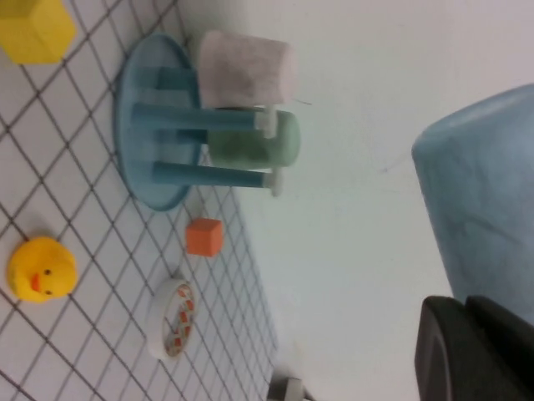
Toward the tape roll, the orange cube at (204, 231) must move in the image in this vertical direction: down.
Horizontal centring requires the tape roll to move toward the right.
